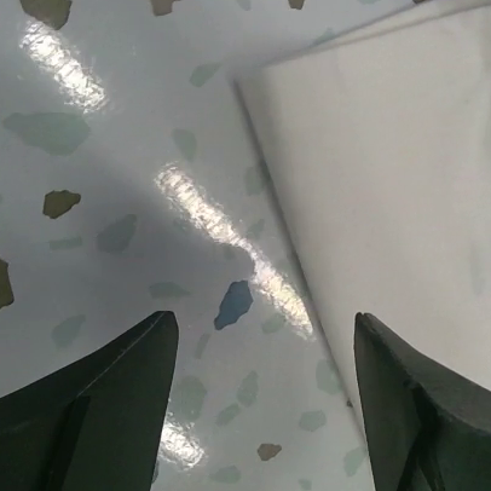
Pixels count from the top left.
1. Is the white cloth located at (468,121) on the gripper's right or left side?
right
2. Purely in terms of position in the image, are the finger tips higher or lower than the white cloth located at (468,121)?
lower
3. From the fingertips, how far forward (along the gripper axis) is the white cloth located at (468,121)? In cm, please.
around 11.1 centimetres
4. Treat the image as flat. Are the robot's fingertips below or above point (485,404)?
above
